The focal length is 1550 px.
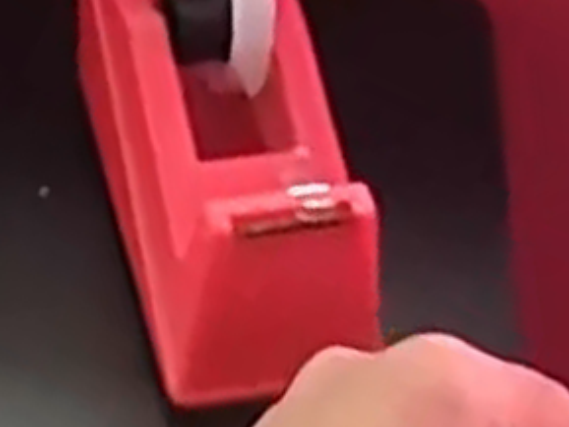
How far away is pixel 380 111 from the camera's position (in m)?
0.56

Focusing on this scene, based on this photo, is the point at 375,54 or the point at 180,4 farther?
the point at 375,54

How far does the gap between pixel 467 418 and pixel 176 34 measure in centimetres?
17.5

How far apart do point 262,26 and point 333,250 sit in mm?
79

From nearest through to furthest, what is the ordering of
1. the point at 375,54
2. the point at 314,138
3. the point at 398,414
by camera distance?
1. the point at 398,414
2. the point at 314,138
3. the point at 375,54

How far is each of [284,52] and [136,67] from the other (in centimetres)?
4.2

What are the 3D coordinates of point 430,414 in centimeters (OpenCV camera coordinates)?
(2.9, 4.0, 30.8)

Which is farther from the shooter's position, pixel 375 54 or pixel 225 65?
pixel 375 54

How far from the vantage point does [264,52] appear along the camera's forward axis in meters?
0.44

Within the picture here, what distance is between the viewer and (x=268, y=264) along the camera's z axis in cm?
39.8

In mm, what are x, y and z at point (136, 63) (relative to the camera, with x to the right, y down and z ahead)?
(-42, -43, 444)

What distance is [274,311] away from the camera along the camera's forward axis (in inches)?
15.90

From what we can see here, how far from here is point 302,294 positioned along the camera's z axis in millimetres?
402

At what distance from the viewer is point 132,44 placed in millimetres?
443

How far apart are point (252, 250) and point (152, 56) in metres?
0.08

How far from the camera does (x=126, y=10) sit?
0.45 m

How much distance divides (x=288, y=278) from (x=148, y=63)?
0.269 ft

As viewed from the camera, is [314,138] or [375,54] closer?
[314,138]

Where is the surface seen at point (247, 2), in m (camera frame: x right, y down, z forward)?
(-0.011, -0.060, 0.444)

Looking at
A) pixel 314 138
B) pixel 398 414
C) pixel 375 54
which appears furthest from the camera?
pixel 375 54

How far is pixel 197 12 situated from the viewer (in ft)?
1.46

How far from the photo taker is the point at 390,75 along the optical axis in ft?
1.84

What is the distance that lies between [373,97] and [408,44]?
0.02 metres
